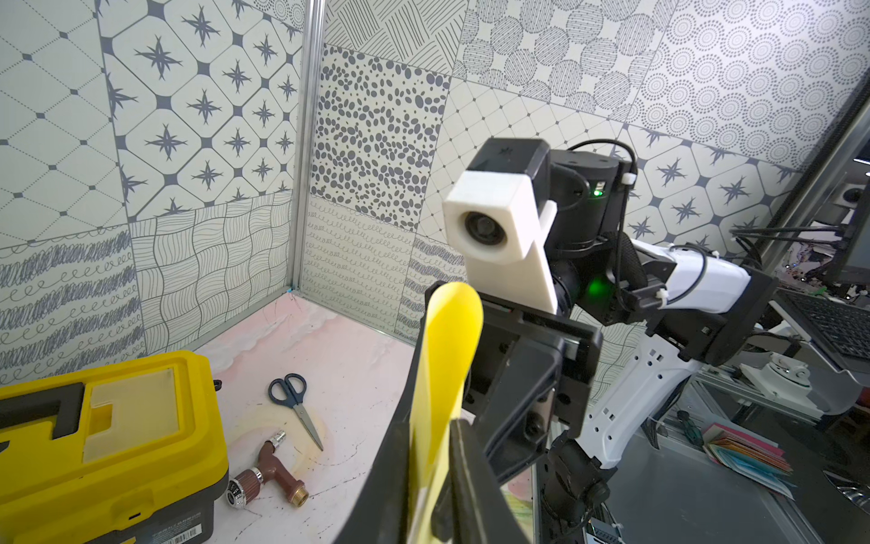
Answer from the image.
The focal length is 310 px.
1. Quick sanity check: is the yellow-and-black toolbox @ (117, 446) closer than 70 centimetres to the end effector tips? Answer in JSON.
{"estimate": true}
